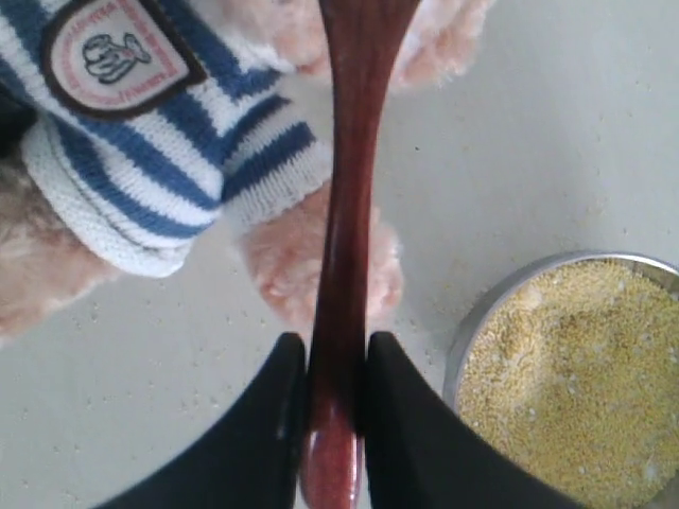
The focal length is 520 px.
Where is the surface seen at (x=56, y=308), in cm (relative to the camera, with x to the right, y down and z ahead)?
(-8.7, 2.3, 16.3)

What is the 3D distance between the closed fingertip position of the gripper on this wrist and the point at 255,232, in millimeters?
61

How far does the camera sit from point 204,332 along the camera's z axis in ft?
0.92

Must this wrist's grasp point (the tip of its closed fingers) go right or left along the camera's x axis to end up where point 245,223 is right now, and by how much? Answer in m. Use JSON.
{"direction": "left", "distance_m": 0.029}

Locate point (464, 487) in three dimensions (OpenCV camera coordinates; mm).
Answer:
(15, 31, 64)

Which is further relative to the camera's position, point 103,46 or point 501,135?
point 501,135

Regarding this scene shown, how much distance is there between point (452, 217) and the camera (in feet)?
0.94

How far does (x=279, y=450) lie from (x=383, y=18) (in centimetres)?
7.9

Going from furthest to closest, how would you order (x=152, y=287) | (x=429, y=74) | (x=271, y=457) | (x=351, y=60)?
1. (x=152, y=287)
2. (x=429, y=74)
3. (x=351, y=60)
4. (x=271, y=457)

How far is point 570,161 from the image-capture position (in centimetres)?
28.9

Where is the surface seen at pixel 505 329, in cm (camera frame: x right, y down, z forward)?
(7.8, 4.5, 24.5)

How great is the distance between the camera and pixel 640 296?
25.2 cm

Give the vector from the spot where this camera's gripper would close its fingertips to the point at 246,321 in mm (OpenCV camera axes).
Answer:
(-48, 16, 162)

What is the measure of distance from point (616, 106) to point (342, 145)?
0.799 feet

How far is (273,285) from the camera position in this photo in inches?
6.25

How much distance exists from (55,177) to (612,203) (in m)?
0.27

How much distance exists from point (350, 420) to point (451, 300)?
0.19 m

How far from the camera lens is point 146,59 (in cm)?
14.5

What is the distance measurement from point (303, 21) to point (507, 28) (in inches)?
7.03

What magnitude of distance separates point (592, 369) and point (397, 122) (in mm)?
158

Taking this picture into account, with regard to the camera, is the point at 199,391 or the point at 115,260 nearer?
the point at 115,260

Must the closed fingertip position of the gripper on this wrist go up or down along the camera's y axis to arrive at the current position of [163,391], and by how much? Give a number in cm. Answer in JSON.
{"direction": "down", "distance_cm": 5.3}

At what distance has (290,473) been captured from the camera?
80 mm

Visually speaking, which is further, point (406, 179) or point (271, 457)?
point (406, 179)

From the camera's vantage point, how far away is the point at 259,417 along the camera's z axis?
81mm

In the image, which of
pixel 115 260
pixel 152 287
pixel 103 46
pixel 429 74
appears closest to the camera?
pixel 103 46

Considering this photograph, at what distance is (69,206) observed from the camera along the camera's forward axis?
0.16 metres
